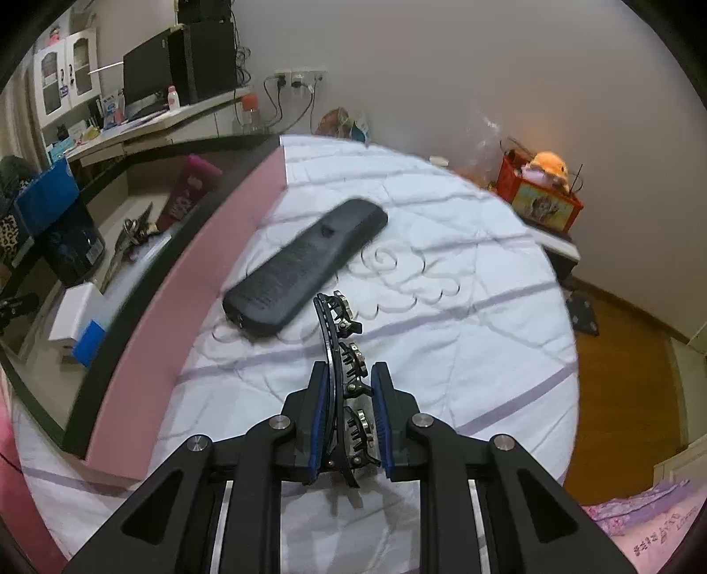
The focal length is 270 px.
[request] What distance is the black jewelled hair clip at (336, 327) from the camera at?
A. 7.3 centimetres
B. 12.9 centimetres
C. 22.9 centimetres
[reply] B. 12.9 centimetres
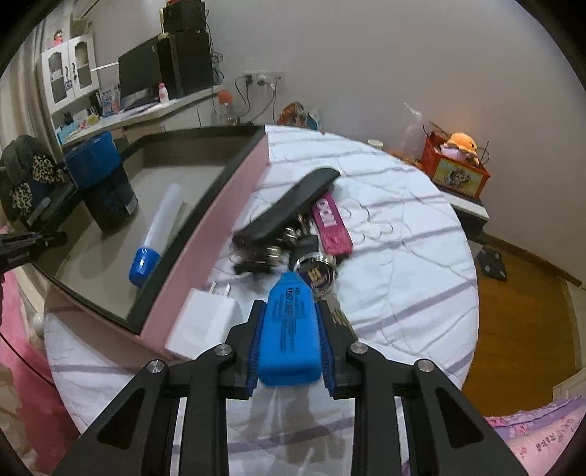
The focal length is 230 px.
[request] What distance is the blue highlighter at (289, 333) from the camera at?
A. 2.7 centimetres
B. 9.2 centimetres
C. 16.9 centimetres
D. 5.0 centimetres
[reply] B. 9.2 centimetres
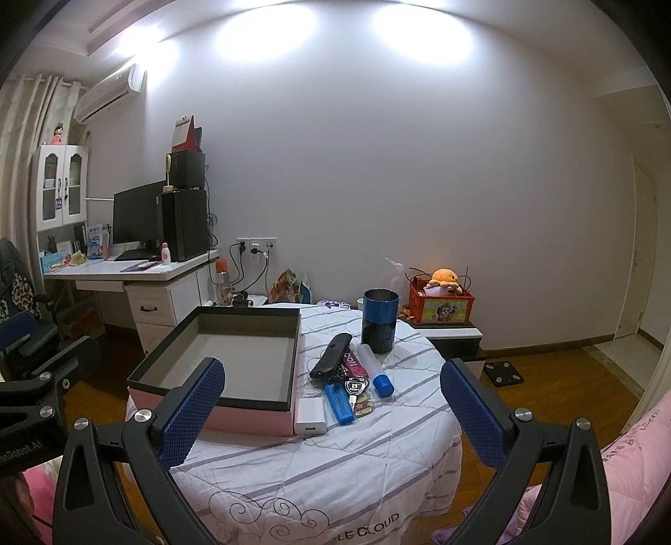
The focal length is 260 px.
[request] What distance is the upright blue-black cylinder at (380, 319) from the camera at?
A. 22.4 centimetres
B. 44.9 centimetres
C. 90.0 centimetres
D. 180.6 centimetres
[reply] B. 44.9 centimetres
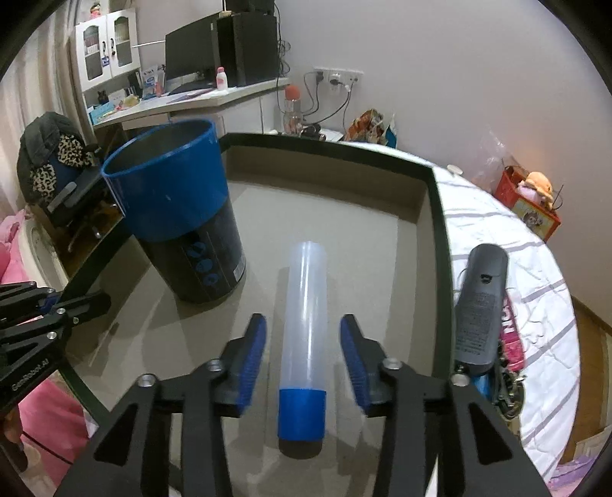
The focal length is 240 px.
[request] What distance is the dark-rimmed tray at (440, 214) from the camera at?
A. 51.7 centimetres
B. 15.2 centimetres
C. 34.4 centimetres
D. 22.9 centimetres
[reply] B. 15.2 centimetres
